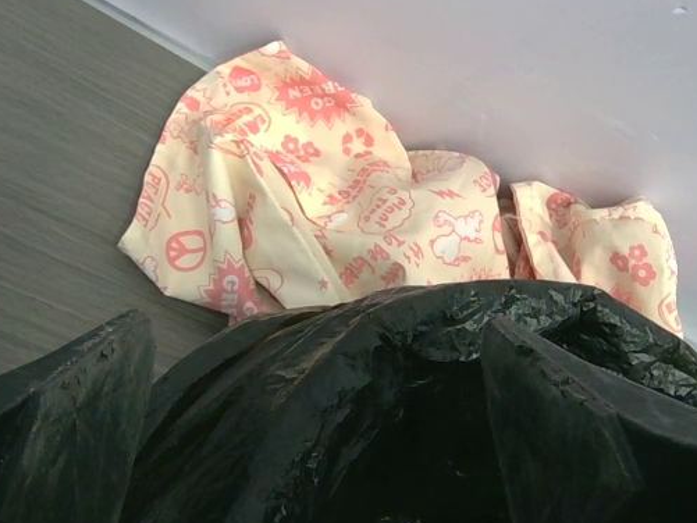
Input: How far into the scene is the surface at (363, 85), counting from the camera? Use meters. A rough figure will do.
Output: 0.47
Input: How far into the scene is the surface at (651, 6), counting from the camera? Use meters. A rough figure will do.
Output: 0.37
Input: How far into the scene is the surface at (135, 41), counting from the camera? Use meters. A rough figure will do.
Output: 0.43
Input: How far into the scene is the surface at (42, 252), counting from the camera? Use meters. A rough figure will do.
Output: 0.35
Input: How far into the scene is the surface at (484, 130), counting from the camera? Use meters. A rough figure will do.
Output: 0.48
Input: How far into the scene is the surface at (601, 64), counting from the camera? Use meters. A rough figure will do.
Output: 0.41
